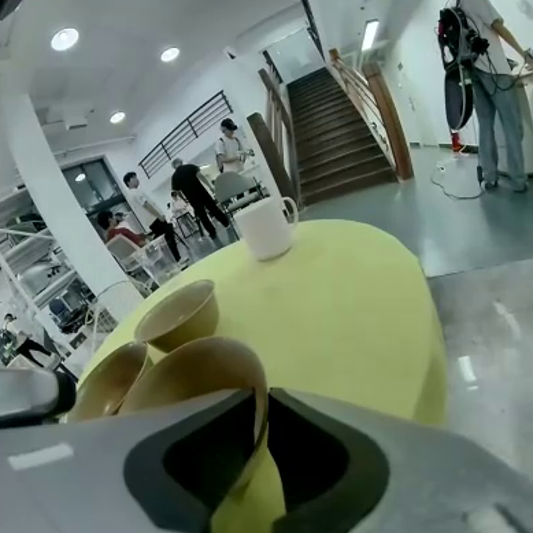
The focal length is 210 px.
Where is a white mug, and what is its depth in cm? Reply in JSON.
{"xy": [265, 229], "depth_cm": 33.0}
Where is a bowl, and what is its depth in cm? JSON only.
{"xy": [182, 326], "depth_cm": 19.9}
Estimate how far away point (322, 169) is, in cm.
246.4
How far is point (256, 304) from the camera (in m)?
0.262
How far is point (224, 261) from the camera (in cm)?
47.1
